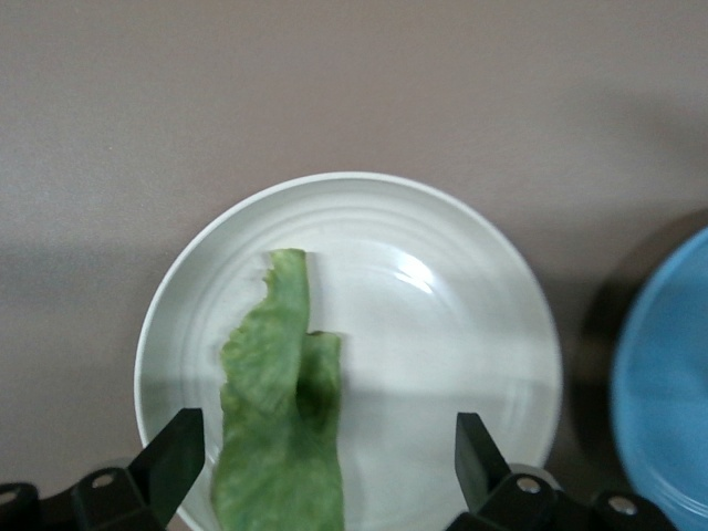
Query: Not the pixel distance, the real one: how far is the point at (115,218) from the point at (279,206)? Give it in millimetres.
Result: 86
Query: What's the distance from my viewpoint to the point at (352,232)? Give it in millimetres.
Result: 211
Query: How far away does the point at (284,410) sit from the point where this was shot? Give it in millimetres.
Result: 201
Query: What's the length of the vector from the point at (500,293) to the point at (664,147)? Give it in millimetres.
Result: 124
Query: Compute the norm of the vector from the point at (284,410) to the point at (524,506). Give it in millimetres.
Result: 127
Query: How far from the camera would you say the point at (524,506) is? Give it in millimetres.
Result: 97
Query: Report the depth value at the point at (115,218). Give it in millimetres.
Result: 212
Query: Please compare the point at (279,206) and the point at (664,147) and say which is nearer to the camera.
Result: point at (279,206)
